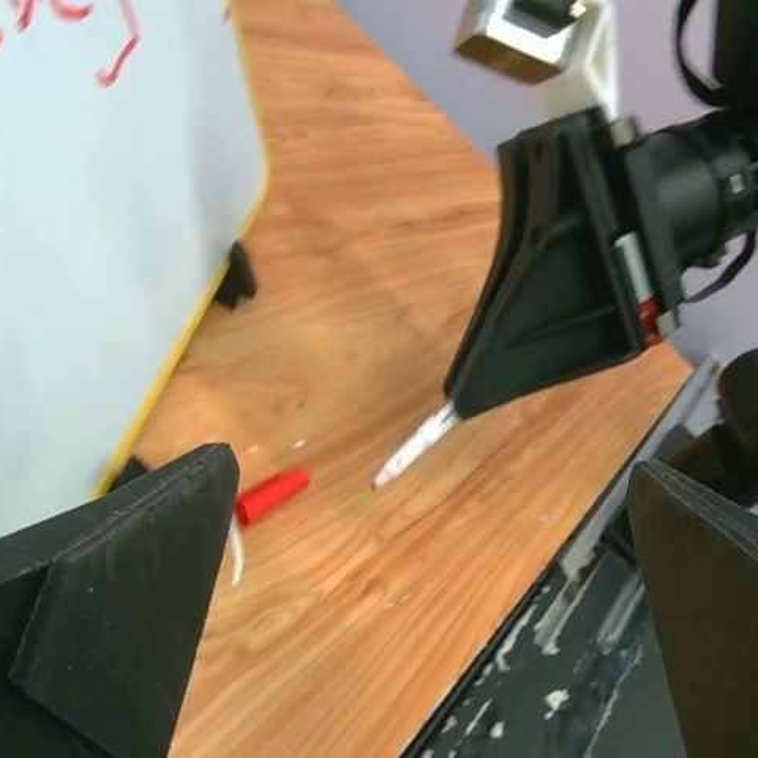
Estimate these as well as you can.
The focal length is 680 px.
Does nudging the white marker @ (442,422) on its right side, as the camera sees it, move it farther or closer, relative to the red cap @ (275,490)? closer
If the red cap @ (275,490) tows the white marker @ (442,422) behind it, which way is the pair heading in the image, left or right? left
